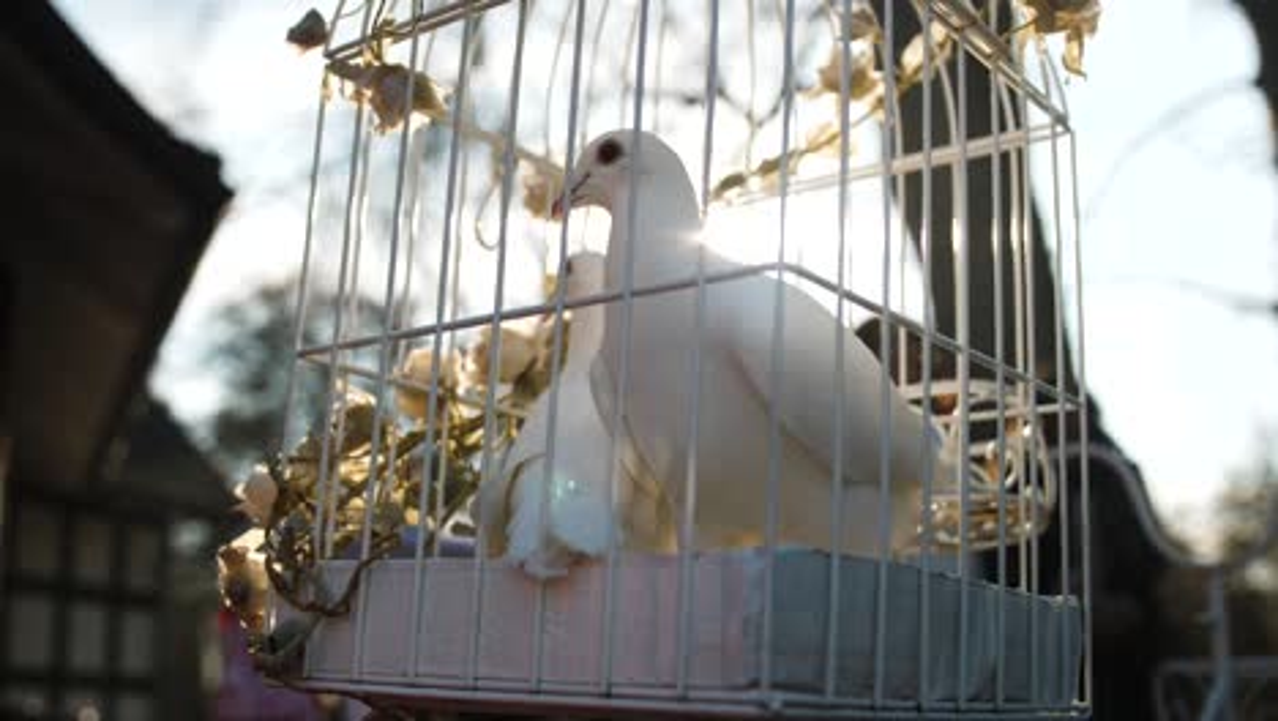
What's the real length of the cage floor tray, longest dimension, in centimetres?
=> Around 43 centimeters, longest side.
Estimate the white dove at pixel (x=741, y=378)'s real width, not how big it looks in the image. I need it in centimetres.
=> It's about 13 centimeters across.
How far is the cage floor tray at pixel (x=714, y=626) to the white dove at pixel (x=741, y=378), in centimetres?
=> Roughly 17 centimeters.
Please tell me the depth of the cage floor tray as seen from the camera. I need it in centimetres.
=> It's about 109 centimeters away.
